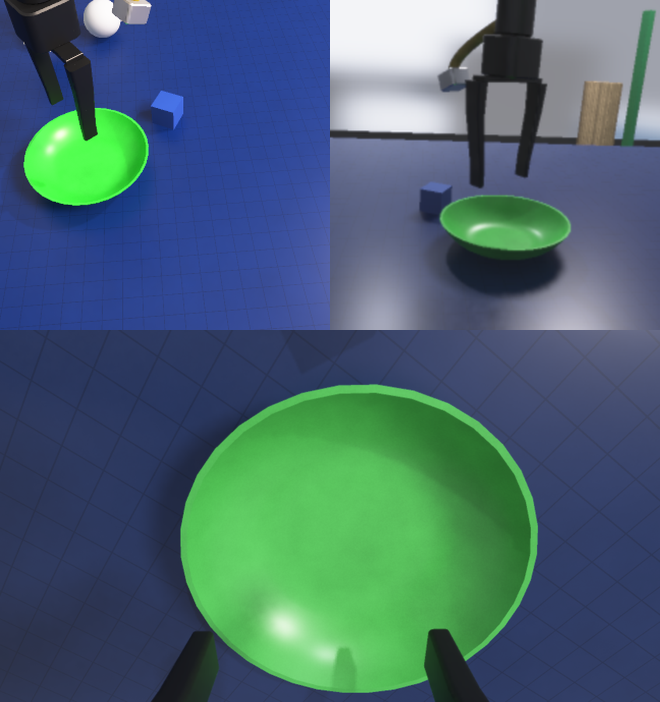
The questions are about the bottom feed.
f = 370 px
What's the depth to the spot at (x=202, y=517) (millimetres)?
About 176 mm.

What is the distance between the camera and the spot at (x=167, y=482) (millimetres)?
About 199 mm from the camera.

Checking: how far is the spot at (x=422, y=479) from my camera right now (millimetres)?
The spot at (x=422, y=479) sits about 189 mm away.

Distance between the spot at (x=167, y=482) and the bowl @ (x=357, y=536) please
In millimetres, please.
107 mm or so.

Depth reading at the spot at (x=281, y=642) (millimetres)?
Depth: 215 mm.

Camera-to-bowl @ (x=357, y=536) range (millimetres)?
About 206 mm.

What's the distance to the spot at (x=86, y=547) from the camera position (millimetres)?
Close to 217 mm.

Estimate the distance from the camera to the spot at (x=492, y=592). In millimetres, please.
Around 193 mm.

